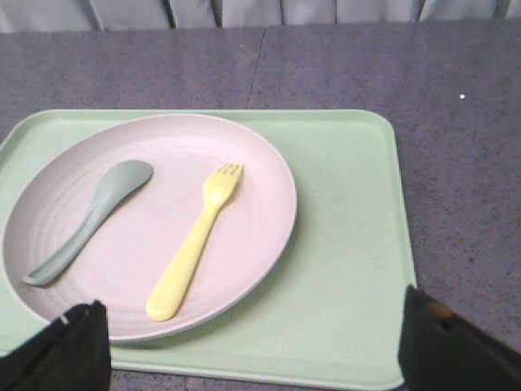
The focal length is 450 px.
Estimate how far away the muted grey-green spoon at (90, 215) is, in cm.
37.8
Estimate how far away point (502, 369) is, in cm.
7.8
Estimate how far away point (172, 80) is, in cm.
52.8
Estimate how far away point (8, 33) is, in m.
0.654
